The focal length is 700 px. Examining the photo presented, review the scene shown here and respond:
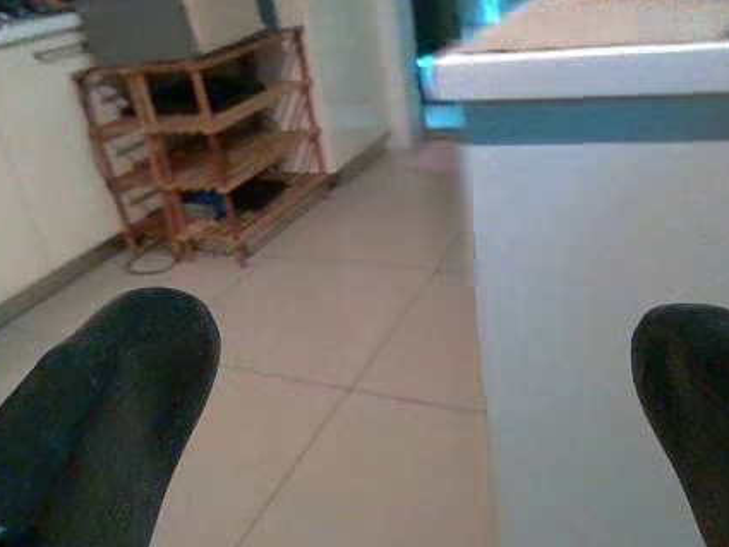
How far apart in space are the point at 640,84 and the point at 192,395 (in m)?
0.529

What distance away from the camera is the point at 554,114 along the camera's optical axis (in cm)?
58.9

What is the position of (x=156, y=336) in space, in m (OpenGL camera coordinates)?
(-0.025, -0.008, -0.086)

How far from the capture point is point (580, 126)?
0.587m

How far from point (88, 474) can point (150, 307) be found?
0.027 meters

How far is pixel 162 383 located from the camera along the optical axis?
0.282 feet

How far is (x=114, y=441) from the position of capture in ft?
0.239

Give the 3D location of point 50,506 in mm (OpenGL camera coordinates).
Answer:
(-28, -21, -62)

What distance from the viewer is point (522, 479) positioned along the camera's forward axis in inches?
32.16

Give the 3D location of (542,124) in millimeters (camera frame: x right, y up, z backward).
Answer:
(155, 129, -599)

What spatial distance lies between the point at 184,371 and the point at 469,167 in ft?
1.898

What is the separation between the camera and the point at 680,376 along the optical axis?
9.1cm

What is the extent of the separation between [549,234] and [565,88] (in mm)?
143

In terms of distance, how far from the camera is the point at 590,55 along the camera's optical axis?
0.549 meters

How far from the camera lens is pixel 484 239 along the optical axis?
67.7 cm

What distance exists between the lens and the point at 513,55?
1.882 ft

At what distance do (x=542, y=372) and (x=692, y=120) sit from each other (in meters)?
0.299
